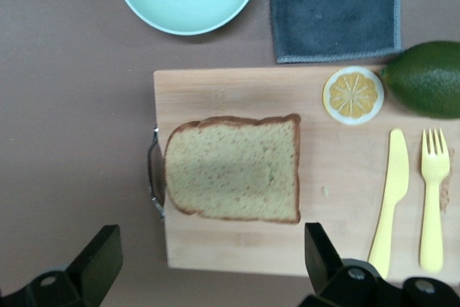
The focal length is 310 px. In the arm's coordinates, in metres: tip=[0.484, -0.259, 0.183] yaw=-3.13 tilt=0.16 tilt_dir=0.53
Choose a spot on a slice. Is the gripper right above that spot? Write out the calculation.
Slice: at (231, 166)
Where the gripper would land: (242, 143)
Error right in the picture ≈ -0.012 m
Error up in the picture ≈ -0.025 m
Picture right, in the arm's axes = (cos(yaw), sin(yaw)) = (cos(-3.13), sin(-3.13)) = (-1.000, -0.012)
Picture up, in the arm's axes = (-sin(yaw), cos(yaw)) = (0.012, -1.000)
Move = error right × picture right + error up × picture up = -0.012 × (-1.000, -0.012) + (-0.025) × (0.012, -1.000) = (0.012, 0.025) m
Goal = tip + move = (0.484, -0.259) + (0.012, 0.025) = (0.496, -0.234) m
Distance to move = √(0.012² + 0.025²) = 0.028 m
Lined up (within 0.02 m)? 0.028 ≥ 0.02, so no
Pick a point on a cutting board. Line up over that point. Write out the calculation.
Cutting board: at (342, 167)
Where the gripper would land: (242, 143)
Error right in the picture ≈ 0.103 m
Error up in the picture ≈ -0.028 m
Picture right, in the arm's axes = (cos(yaw), sin(yaw)) = (cos(-3.13), sin(-3.13)) = (-1.000, -0.012)
Picture up, in the arm's axes = (-sin(yaw), cos(yaw)) = (0.012, -1.000)
Move = error right × picture right + error up × picture up = 0.103 × (-1.000, -0.012) + (-0.028) × (0.012, -1.000) = (-0.103, 0.027) m
Goal = tip + move = (0.484, -0.259) + (-0.103, 0.027) = (0.381, -0.232) m
Distance to move = √((-0.103)² + 0.027²) = 0.106 m
Lined up before the move (within 0.02 m)? 0.106 ≥ 0.02, so no
